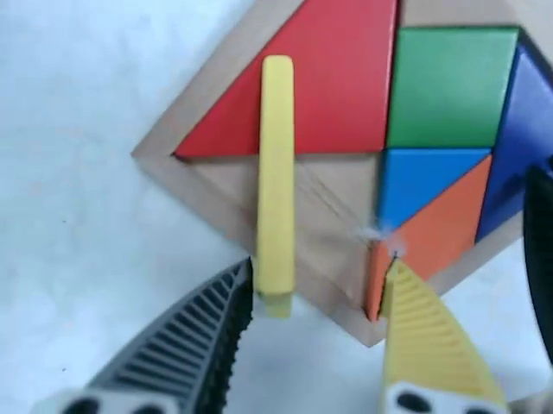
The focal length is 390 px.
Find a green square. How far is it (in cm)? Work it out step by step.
Location: (452, 71)
Edge pixels: (452, 28), (452, 146)
Apparent size = 146 - 28 = 118 px
Actual size: about 3.5 cm
Distance = focal length * actual size / apparent size = 390 * 3.5 / 118 = 11.6 cm
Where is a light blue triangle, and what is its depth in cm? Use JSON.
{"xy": [417, 174], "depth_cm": 12.9}
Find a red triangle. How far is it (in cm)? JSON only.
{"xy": [337, 40], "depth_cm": 11.5}
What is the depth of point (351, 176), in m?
0.14
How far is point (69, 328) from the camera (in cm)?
16.8
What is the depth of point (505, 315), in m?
0.16
